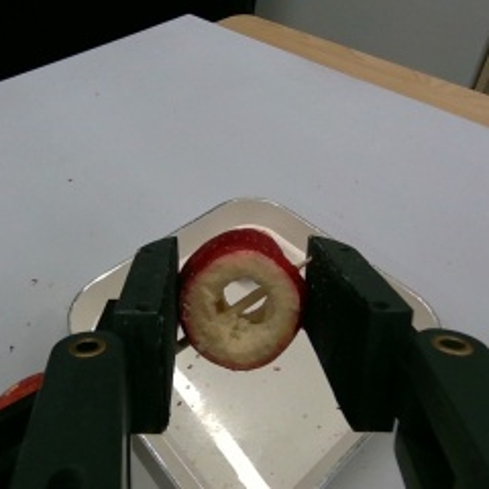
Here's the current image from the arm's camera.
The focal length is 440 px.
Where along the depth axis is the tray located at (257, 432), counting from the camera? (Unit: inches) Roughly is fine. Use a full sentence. The camera sees the tray located at (257, 432) at a depth of 8 inches.
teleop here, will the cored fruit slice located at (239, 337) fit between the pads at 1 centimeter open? No.
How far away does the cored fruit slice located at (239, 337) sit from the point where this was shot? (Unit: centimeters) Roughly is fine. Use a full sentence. From where the picture was taken, the cored fruit slice located at (239, 337) is about 8 centimeters away.
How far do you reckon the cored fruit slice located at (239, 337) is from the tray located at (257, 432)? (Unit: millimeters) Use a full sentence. The tray located at (257, 432) lies at a distance from the cored fruit slice located at (239, 337) of about 138 millimeters.
